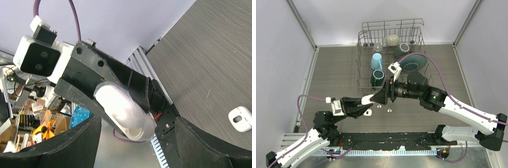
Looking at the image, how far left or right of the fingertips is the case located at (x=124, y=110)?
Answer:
10 millimeters left
